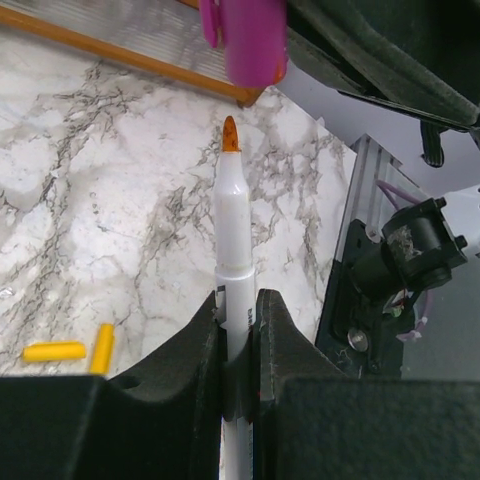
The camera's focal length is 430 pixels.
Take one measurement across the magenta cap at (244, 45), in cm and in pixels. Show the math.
Actual span ≈ 1.4 cm
Endpoints: (209, 45), (286, 45)
Span in pixels = 286 - 209 = 77 px
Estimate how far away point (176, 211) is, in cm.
44.9
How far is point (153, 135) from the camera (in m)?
0.481
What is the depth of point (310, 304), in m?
0.499
